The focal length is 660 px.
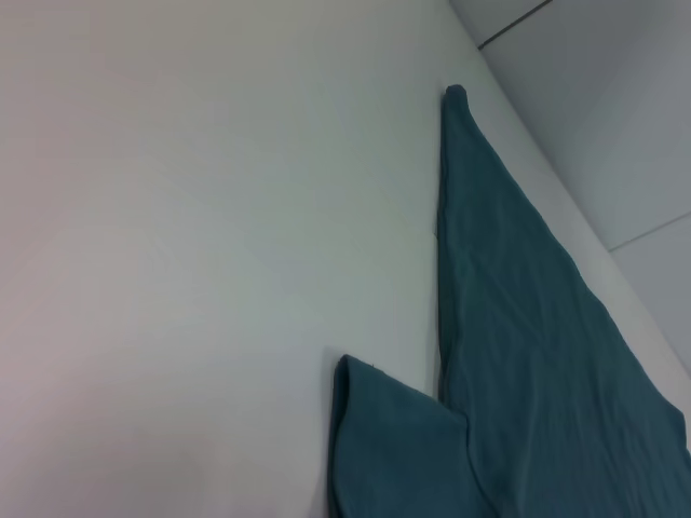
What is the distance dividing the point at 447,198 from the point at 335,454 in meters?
0.275

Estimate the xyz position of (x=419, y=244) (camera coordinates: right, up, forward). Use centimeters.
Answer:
(4.9, 1.1, 39.6)

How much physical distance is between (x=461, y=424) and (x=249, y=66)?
0.663 feet

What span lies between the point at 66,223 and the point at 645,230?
3.170 feet

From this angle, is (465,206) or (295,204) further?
(465,206)

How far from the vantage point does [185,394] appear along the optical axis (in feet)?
0.614

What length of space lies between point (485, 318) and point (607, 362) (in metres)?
0.283

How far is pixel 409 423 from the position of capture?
0.281 metres

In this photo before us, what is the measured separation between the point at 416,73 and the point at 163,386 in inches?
18.06

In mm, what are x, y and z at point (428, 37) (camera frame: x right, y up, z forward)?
(93, 234, 684)

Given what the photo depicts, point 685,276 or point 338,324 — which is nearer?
point 338,324

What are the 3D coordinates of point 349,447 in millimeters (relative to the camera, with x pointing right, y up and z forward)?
(4, -67, 241)

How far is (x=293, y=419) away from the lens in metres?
0.221

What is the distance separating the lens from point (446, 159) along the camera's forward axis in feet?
1.703

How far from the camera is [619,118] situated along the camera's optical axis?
0.905 metres

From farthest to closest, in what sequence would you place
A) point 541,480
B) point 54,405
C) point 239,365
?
point 541,480 → point 239,365 → point 54,405

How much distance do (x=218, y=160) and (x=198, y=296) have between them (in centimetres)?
7.0

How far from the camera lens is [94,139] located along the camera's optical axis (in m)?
0.208

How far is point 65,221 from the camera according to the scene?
0.607ft

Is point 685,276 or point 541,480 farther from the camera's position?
point 685,276

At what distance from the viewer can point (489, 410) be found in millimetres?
349

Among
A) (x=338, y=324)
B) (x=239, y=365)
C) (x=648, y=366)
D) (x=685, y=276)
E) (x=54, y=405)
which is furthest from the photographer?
(x=685, y=276)

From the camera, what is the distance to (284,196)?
0.288 meters
